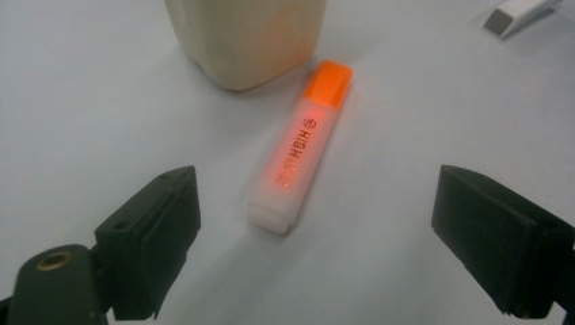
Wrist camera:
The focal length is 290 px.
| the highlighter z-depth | 15.7 cm. |
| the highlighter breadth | 2.4 cm. |
